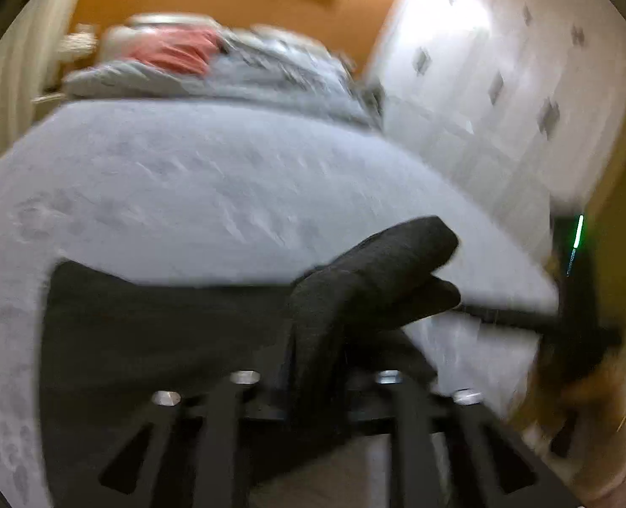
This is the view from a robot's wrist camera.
Is the spot at pixel (x=218, y=199) located more distant from the camera compared to the spot at pixel (x=316, y=453)? Yes or no?
Answer: yes
is the spot at pixel (x=214, y=158) nearer to camera compared to the spot at pixel (x=237, y=270)
Yes or no?
Answer: no
For this image, determine the depth of the spot at pixel (x=298, y=47). In centimeters, please. Roughly is fine.
Answer: 145 centimetres
Quick one: depth of the spot at pixel (x=455, y=109) (centimeters)? Roughly is fine.
Answer: 150 centimetres
The spot at pixel (x=243, y=171) closer than 100 centimetres to the lens? Yes or no?
Answer: yes
Straight-line distance, the spot at pixel (x=214, y=158) to the spot at pixel (x=298, y=47) (centimeters)? Roughly is fine.
Answer: 162 centimetres
